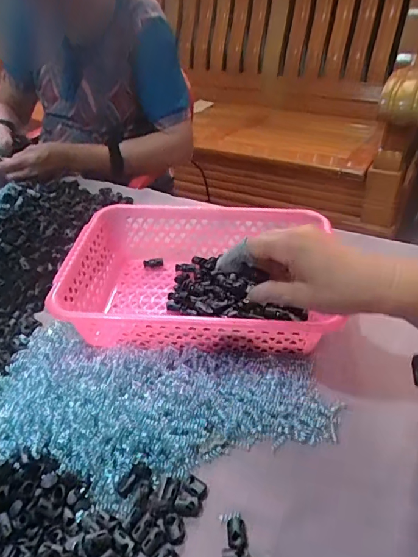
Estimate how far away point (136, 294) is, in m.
0.481
